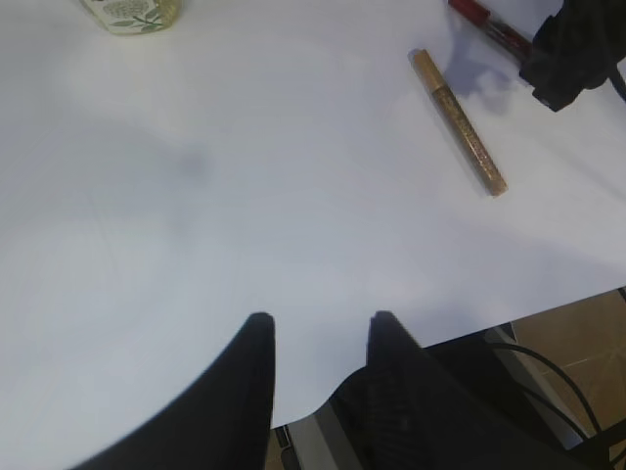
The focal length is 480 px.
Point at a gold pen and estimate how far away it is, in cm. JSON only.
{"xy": [433, 80], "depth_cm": 37.5}
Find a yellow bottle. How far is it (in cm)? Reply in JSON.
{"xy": [122, 17], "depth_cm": 32.7}
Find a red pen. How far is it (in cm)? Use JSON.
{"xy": [518, 46], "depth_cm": 38.4}
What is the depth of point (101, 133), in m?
0.36
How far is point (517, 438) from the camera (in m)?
0.07
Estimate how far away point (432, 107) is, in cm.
38.6
